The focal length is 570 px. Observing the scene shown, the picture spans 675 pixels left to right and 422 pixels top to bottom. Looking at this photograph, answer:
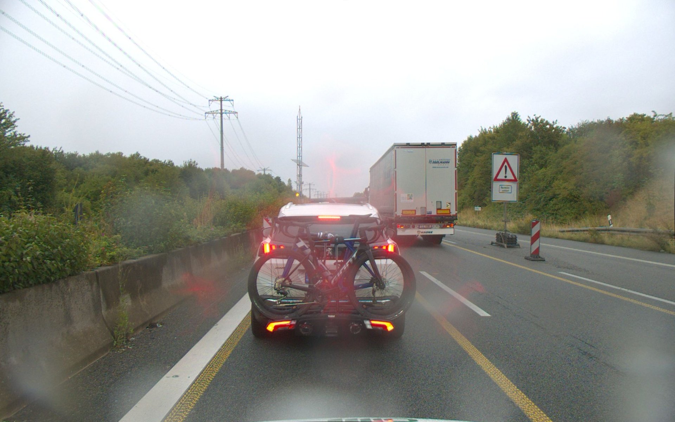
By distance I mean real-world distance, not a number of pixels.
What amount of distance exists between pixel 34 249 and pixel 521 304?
723 centimetres

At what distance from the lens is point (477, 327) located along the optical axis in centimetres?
743

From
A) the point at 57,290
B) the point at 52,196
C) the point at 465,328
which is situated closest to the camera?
the point at 57,290

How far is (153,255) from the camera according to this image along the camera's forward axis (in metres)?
8.66

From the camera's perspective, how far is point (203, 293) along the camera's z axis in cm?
1004

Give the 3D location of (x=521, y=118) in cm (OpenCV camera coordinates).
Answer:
(2106, -999, 6684)

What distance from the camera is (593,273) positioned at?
1403 cm

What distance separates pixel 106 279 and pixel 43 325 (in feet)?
4.81

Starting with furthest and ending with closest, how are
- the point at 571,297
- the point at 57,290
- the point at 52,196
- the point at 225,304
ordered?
1. the point at 52,196
2. the point at 571,297
3. the point at 225,304
4. the point at 57,290

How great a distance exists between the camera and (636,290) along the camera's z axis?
1091 centimetres

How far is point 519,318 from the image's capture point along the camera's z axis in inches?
314

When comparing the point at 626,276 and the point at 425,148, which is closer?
the point at 626,276

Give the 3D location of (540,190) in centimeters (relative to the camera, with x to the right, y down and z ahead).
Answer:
(1671, -135, 4793)

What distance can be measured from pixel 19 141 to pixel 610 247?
128 ft

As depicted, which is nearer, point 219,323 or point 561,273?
point 219,323

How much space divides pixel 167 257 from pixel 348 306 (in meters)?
4.28

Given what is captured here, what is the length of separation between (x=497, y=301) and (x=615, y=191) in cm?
2945

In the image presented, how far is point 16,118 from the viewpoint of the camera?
41.5 metres

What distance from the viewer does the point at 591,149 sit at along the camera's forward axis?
137 ft

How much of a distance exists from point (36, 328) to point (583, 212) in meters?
39.4

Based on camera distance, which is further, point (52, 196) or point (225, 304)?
point (52, 196)

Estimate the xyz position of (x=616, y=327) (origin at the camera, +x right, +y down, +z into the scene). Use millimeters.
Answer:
(3576, 1497, 7415)

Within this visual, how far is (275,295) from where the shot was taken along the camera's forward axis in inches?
245
